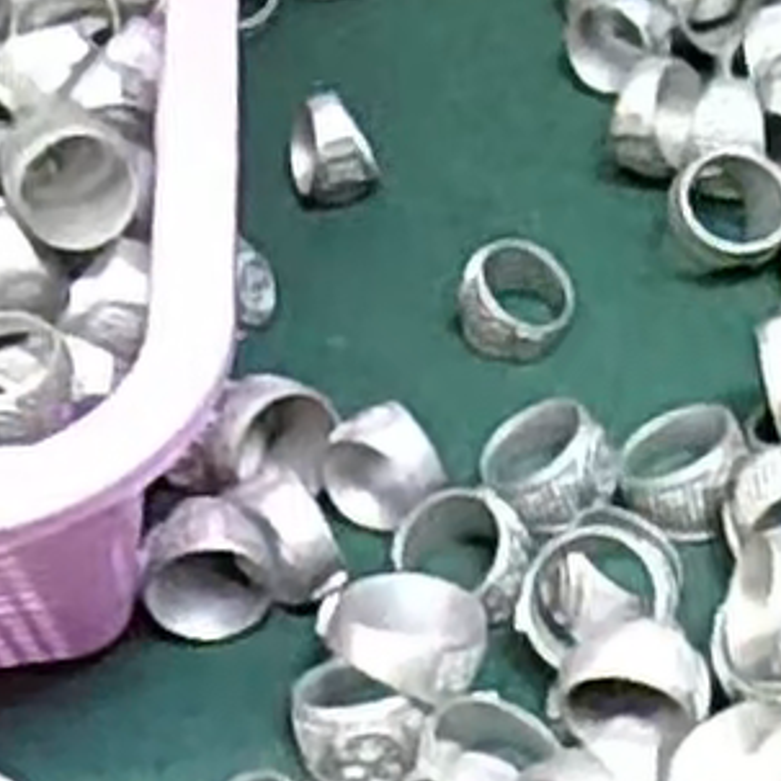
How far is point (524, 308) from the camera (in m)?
0.397
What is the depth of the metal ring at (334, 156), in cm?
44.4
